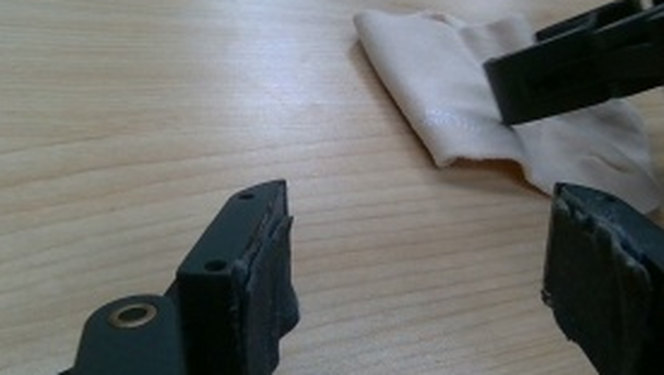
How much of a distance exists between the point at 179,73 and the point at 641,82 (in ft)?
0.506

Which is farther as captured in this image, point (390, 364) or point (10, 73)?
point (10, 73)

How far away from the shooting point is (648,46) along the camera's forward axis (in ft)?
0.477

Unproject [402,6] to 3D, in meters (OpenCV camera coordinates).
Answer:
(0.036, -0.091, 0.265)

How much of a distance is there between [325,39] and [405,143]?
2.70 inches

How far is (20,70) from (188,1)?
0.077 metres

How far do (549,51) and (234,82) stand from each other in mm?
109

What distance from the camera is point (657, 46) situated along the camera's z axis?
143 millimetres

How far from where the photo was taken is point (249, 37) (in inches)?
8.59

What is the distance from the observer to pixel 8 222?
0.447 feet

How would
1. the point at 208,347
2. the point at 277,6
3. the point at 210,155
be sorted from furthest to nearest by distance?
the point at 277,6, the point at 210,155, the point at 208,347

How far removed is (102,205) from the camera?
145 millimetres

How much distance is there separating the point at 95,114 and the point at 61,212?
42 millimetres

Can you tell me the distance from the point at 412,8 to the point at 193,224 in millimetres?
174

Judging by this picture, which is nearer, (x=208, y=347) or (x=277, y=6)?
(x=208, y=347)

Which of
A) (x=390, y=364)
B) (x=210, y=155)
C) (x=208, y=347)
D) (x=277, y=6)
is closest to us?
(x=208, y=347)

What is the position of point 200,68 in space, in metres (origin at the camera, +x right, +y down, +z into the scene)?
(-0.047, -0.043, 0.197)

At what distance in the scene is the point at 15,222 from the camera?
13.7 cm

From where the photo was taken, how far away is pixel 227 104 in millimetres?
185

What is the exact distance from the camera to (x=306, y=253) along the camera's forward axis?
145 mm

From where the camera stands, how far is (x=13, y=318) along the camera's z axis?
4.67 inches

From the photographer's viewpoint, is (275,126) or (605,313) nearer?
(605,313)

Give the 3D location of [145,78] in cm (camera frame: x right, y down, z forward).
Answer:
(-6.4, -3.8, 18.7)
